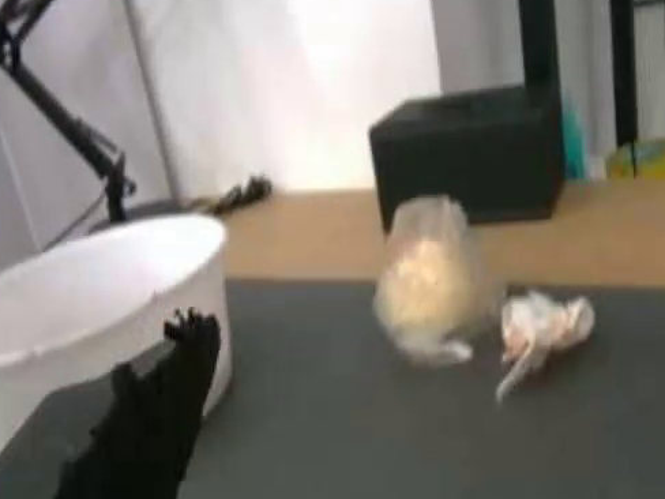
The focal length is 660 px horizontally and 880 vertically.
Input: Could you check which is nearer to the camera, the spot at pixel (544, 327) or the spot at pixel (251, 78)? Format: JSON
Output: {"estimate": "spot at pixel (544, 327)"}
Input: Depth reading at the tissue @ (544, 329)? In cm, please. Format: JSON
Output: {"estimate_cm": 45.0}
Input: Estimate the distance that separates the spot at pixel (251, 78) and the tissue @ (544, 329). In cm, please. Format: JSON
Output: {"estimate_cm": 71.4}
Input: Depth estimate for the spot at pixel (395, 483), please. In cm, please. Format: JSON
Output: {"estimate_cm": 40.4}
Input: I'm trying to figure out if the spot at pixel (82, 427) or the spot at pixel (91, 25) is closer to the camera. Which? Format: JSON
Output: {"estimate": "spot at pixel (82, 427)"}
